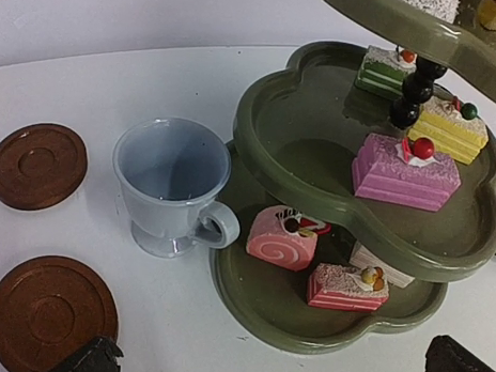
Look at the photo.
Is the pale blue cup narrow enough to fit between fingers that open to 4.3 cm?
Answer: No
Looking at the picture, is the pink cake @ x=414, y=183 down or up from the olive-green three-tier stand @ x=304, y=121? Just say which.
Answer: Down
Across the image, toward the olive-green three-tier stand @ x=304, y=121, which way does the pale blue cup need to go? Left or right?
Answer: Right
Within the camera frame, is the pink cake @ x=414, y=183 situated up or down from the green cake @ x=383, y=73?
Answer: Down
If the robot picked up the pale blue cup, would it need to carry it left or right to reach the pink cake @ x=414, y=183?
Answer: Right
